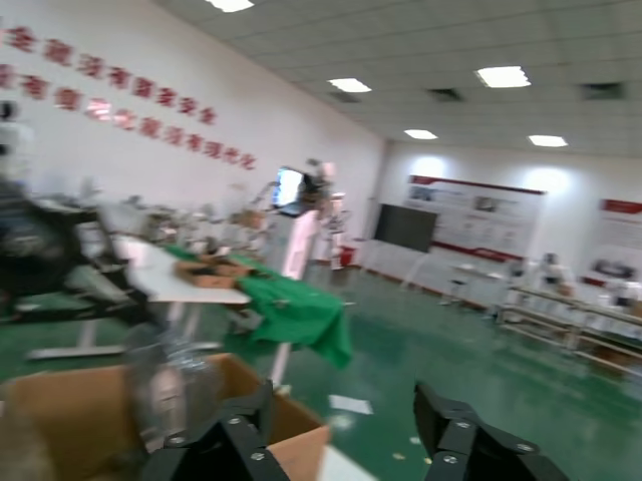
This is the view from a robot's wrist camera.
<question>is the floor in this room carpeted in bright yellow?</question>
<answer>no, the floor is a smooth, shiny green.</answer>
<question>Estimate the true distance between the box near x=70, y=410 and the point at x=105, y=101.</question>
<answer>about 5.59 m</answer>
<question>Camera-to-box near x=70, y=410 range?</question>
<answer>about 0.51 m</answer>
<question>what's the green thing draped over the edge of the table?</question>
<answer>it looks like a green cloth.</answer>
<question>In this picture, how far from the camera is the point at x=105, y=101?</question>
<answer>about 5.06 m</answer>
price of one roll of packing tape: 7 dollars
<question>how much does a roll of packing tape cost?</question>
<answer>7 dollars</answer>
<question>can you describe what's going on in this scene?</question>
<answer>it's a blurry, tilted view of a big workshop or lab-like room with white walls, ceiling lights and tables full of clutter. black gripper fingers show at the bottom, near an open cardboard box. there's red lettering on the left wall and large display boards on the far wall.</answer>
